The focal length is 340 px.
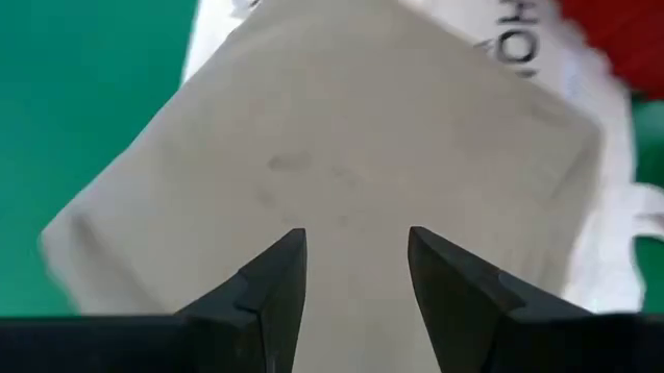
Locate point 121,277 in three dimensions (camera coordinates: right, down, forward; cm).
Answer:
(-12.1, 5.2, 19.2)

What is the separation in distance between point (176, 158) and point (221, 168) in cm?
3.0

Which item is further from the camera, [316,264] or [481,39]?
[481,39]

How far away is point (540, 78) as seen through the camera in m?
0.268

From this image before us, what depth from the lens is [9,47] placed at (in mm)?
251

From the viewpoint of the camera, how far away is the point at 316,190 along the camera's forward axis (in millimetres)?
204

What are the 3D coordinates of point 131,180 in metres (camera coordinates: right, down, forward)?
(-0.123, -0.004, 0.207)

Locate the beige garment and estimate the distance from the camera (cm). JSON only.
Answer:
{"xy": [352, 135], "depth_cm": 21.3}

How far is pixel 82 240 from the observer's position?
198 millimetres

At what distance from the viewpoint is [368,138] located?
213mm

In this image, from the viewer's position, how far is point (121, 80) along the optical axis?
9.88 inches

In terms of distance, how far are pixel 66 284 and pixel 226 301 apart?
0.627 ft

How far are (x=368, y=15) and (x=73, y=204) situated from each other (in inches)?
9.16

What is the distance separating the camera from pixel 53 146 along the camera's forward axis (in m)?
0.238

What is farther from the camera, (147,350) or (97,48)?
(97,48)

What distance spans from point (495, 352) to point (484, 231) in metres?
0.147

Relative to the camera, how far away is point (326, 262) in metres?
0.195

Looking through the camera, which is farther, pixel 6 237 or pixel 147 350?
pixel 6 237
